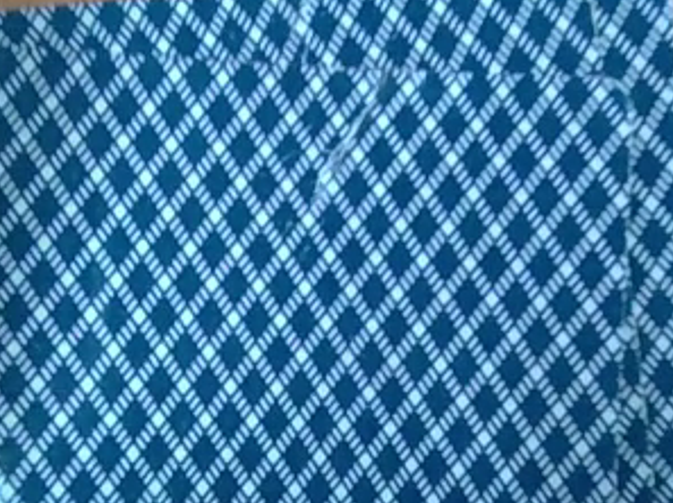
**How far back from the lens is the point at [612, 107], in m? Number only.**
0.078

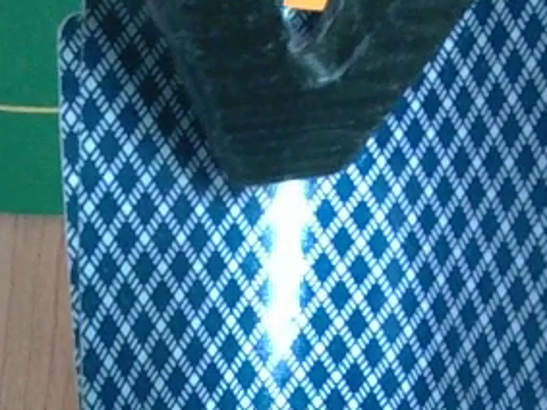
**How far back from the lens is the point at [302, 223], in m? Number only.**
0.081

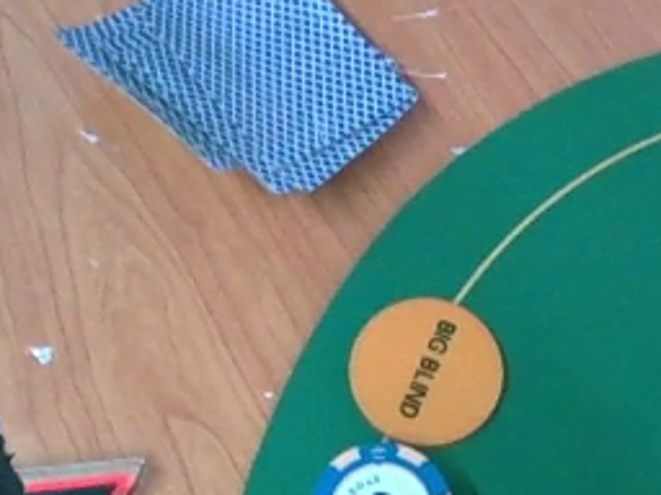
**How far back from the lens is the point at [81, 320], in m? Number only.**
0.343

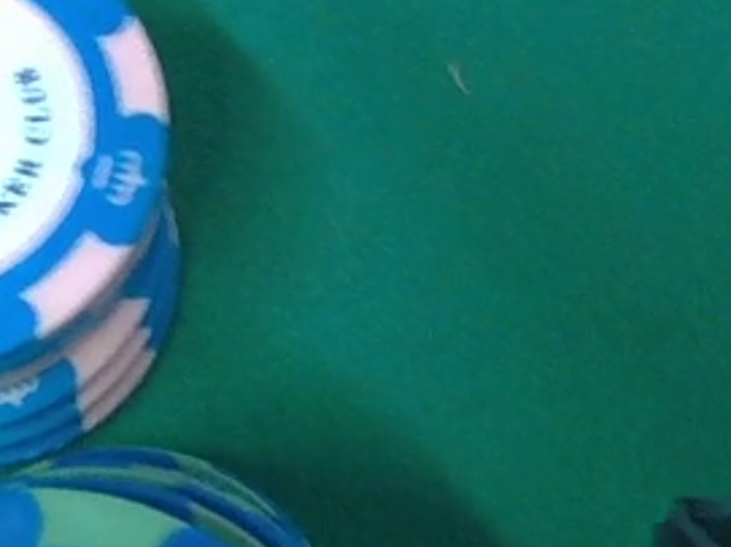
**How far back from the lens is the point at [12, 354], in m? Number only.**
0.079

